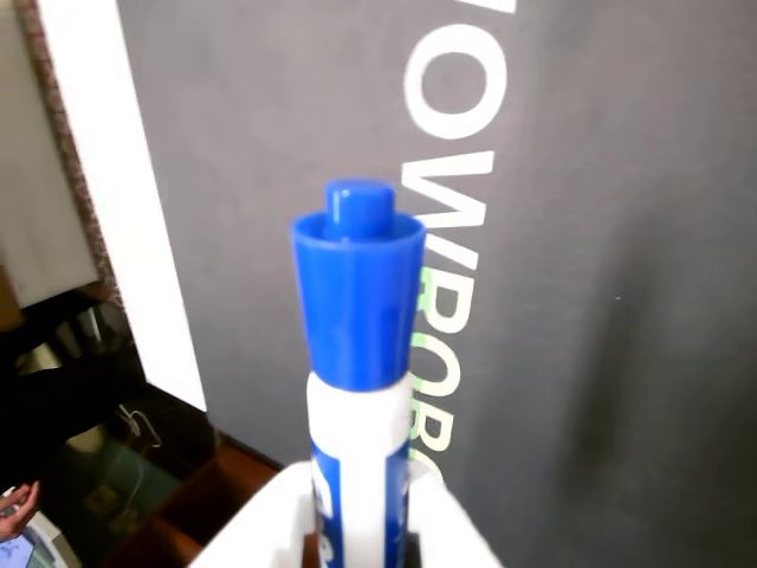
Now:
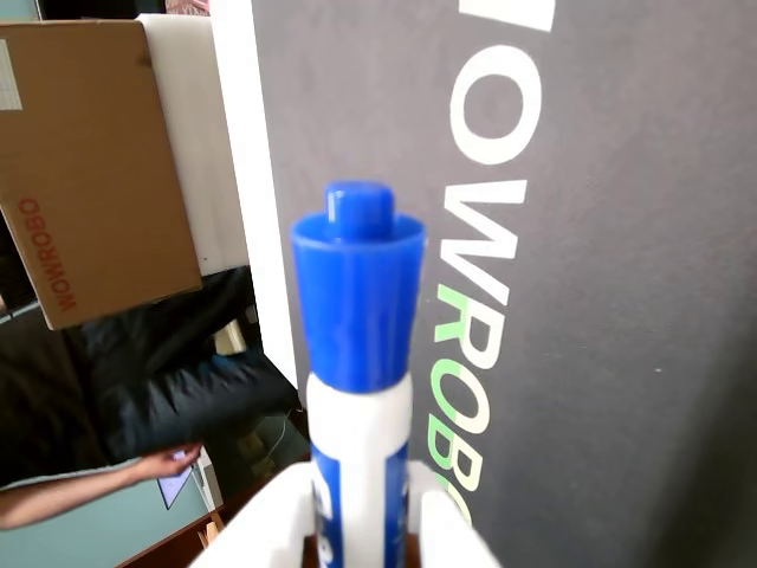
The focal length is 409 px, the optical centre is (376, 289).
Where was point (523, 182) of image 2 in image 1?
[490, 153]
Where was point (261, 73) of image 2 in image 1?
[130, 49]
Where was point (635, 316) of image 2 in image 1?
[597, 257]
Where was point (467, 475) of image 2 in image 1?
[437, 437]
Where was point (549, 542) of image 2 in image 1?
[524, 471]
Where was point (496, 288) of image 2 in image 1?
[463, 255]
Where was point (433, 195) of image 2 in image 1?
[389, 174]
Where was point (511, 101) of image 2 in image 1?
[474, 77]
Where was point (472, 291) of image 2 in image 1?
[437, 262]
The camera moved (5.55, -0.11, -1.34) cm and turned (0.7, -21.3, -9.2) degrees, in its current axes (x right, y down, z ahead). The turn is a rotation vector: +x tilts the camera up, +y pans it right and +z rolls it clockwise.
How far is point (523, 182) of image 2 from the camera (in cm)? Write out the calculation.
Same point in image 1: (490, 153)
Lens distortion: small
Without the rotation = (490, 153) rotated by (-0.7, 21.3, 9.2) degrees = (708, 168)
Shift in x = 708 - 523 = 185 px
Pixels from centre = 708 - 376 = 332 px
Depth = (focal length * move right - pixels from centre * move ahead) / shift = (409 * 5.55 - 332 * (-1.34)) / 185 = (2269.95 - (-444.88)) / 185 = 2714.83 / 185 = 14.7 cm
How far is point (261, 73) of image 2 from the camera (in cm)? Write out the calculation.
Same point in image 1: (130, 49)
Lens distortion: small
Without the rotation = (130, 49) rotated by (-0.7, 21.3, 9.2) degrees = (340, 63)
Shift in x = 340 - 261 = 79 px
Pixels from centre = 340 - 376 = -36 px
Depth = (focal length * move right - pixels from centre * move ahead) / shift = (409 * 5.55 - (-36) * (-1.34)) / 79 = (2269.95 - 48.24) / 79 = 2221.71 / 79 = 28.1 cm
